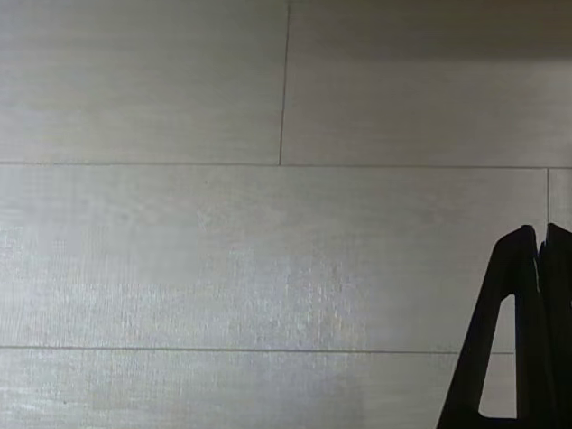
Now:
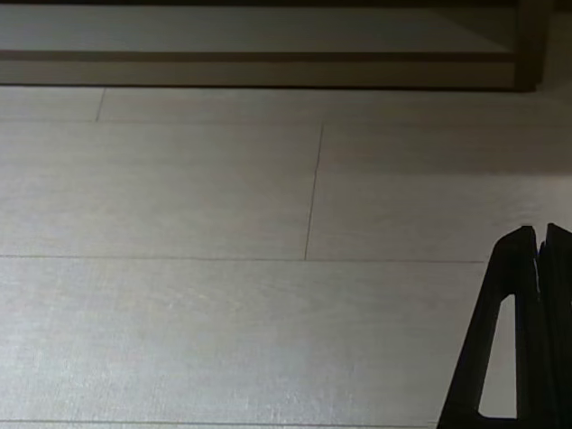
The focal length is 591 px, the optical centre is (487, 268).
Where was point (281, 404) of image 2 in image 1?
[265, 328]
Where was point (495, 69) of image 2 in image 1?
out of view
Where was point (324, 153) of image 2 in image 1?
[294, 33]
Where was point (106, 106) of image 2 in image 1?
out of view
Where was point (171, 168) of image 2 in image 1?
[115, 52]
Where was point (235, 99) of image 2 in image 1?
out of view
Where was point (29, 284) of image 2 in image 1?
out of view
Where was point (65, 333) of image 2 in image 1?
[19, 251]
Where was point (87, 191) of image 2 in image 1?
[18, 82]
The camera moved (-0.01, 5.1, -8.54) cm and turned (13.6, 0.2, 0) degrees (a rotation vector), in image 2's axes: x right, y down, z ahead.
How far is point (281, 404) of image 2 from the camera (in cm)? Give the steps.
Same point in image 1: (265, 328)
Lens distortion: small
With the camera's turn undone = (265, 328) rotated by (-13.6, -0.2, 0) degrees = (250, 476)
Shift in y = 476 - 404 = 72 px
Pixels from centre = 476 - 268 = 208 px
Depth = (focal length * move down - pixels from centre * move ahead) / shift = (591 * 5.1 - 208 * (-8.54)) / 72 = (3014.1 - (-1776.32)) / 72 = 4790.42 / 72 = 66.5 cm
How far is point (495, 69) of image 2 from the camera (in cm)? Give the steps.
Same point in image 1: out of view, so can't triangulate
Depth by eye ~ 75.7 cm
